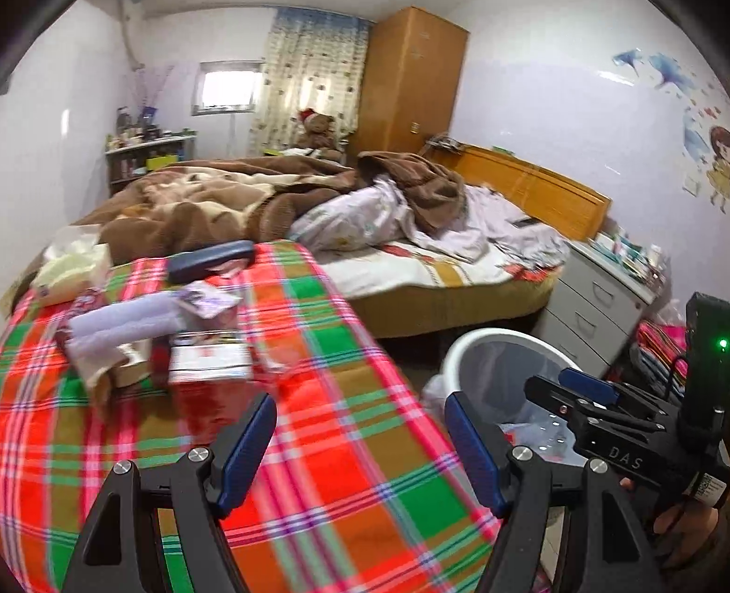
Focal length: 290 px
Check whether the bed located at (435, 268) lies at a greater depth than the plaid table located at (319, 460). Yes
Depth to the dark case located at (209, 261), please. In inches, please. 14.1 inches
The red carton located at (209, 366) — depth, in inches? 6.1 inches
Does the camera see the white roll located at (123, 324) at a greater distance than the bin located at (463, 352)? No
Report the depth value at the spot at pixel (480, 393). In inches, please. 15.4 inches
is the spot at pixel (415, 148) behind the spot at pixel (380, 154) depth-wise Yes
